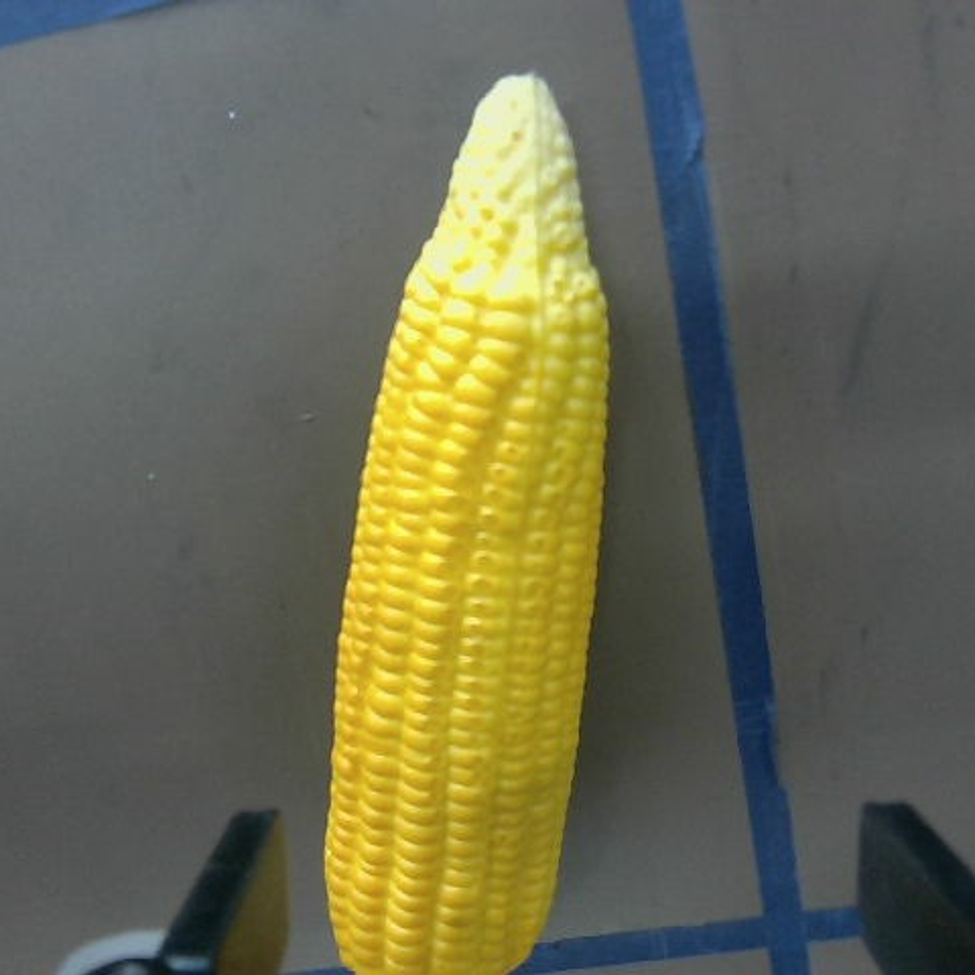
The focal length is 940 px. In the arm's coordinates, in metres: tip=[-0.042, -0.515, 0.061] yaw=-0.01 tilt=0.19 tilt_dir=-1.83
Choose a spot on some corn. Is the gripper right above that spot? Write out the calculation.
Corn: pixel (474, 559)
Going straight down, the gripper lands at: (560, 754)
Gap right in the image ≈ -0.015 m
Gap up in the image ≈ 0.043 m
Image right, in the arm's axes = (cos(yaw), sin(yaw)) = (cos(-0.01), sin(-0.01)) = (1.000, -0.010)
Image up, in the arm's axes = (-sin(yaw), cos(yaw)) = (0.010, 1.000)
Move = gap right * image right + gap up * image up = -0.015 * (1.000, -0.010) + 0.043 * (0.010, 1.000) = (-0.015, 0.043) m
New position = tip + move = (-0.042, -0.515) + (-0.015, 0.043) = (-0.057, -0.472) m
Distance to move = sqrt((-0.015)^2 + 0.043^2) = 0.046 m
Lined up (within 0.02 m)? 0.046 >= 0.02, so no
